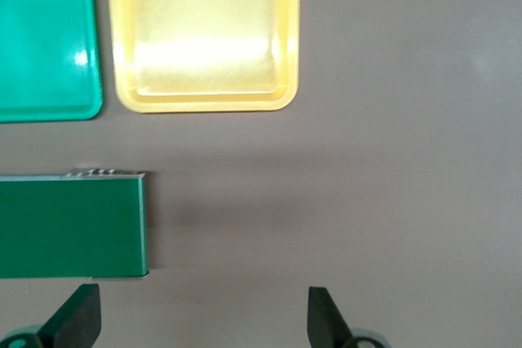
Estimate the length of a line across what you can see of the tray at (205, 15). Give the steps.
True span ≈ 26.6 cm
Edges: (112, 28), (298, 28)
Apparent span = 298 - 112 = 186 px
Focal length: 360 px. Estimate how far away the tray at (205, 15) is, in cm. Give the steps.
Distance = focal length * true span / apparent span = 360 * 26.6 / 186 = 51.5 cm
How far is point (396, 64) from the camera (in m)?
0.549
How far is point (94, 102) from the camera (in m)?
0.525
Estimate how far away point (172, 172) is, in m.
0.567
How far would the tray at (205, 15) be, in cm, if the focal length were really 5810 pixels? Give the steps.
Distance = focal length * true span / apparent span = 5810 * 26.6 / 186 = 830.9 cm
